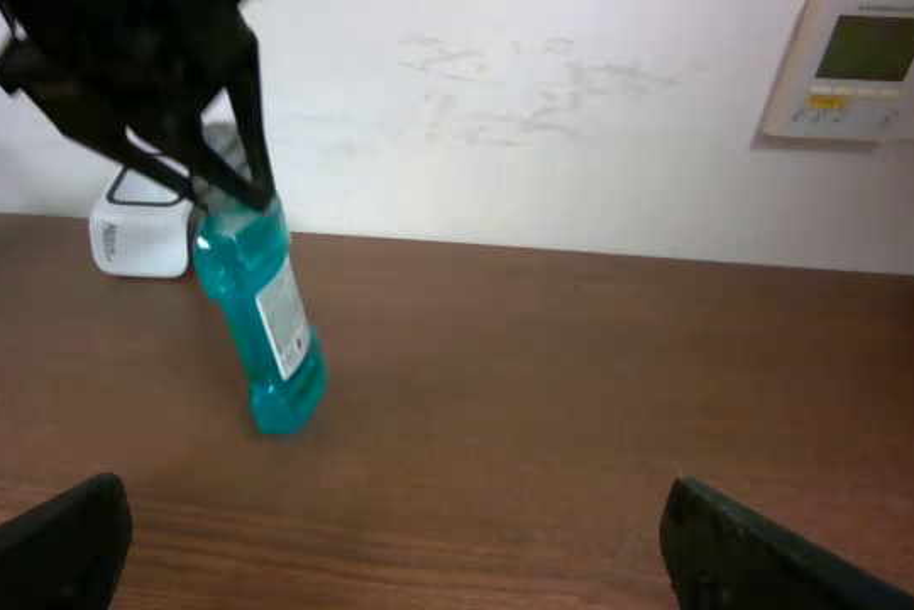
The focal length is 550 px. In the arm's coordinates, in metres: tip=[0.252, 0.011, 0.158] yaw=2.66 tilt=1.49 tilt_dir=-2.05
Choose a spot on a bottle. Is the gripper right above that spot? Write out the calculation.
Bottle: pixel (241, 239)
Spot straight below the gripper: below the image
Gap right in the image ≈ -0.075 m
Gap up in the image ≈ 0.184 m
Image right, in the arm's axes = (cos(yaw), sin(yaw)) = (cos(2.66), sin(2.66)) = (-0.886, 0.463)
Image up, in the arm's axes = (-sin(yaw), cos(yaw)) = (-0.463, -0.886)
Move = gap right · image right + gap up · image up = -0.075 · (-0.886, 0.463) + 0.184 · (-0.463, -0.886) = (-0.019, -0.198) m
Goal = tip + move = (0.252, 0.011) + (-0.019, -0.198) = (0.233, -0.187) m
Length of the move = √((-0.019)² + (-0.198)²) = 0.199 m
Lined up (within 0.02 m)? 0.199 ≥ 0.02, so no
